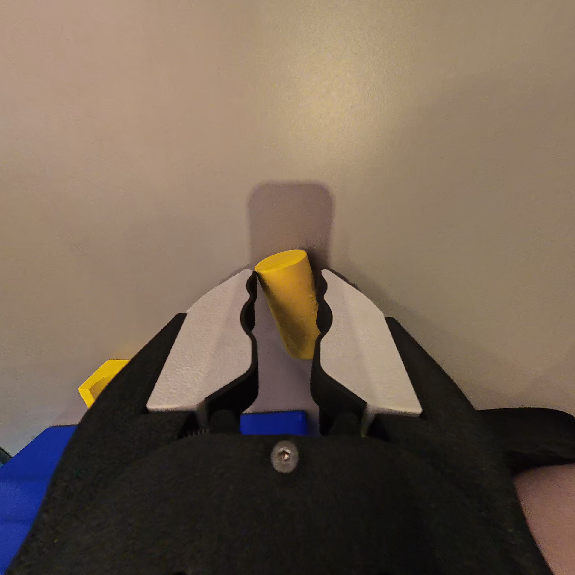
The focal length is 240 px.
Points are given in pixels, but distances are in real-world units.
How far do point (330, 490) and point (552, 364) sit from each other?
0.710ft

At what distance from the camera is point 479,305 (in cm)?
15.3

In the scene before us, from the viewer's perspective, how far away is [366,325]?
90mm

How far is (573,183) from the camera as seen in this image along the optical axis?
0.394 ft

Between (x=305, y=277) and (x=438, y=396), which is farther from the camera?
(x=305, y=277)

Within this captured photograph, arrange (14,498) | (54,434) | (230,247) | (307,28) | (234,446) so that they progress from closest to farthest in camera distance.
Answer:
(234,446) → (307,28) → (230,247) → (14,498) → (54,434)

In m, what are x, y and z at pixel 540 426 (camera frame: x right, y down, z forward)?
(0.188, 0.104, 0.179)

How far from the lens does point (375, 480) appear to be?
0.05 meters

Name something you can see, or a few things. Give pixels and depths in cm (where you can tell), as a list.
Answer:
- yellow arch block [99, 381]
- yellow cylinder pillar [289, 302]: 13.2 cm

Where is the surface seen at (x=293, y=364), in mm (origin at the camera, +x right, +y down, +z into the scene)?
(4, 59, 186)

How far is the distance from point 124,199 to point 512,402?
30.7 centimetres

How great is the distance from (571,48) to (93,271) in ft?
0.89

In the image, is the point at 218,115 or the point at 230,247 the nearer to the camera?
the point at 218,115

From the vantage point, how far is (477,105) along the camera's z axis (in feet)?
0.36

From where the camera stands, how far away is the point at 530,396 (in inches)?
7.19

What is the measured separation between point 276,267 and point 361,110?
8.4 centimetres

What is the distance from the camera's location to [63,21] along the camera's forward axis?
0.352 feet

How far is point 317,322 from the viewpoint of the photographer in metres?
0.11
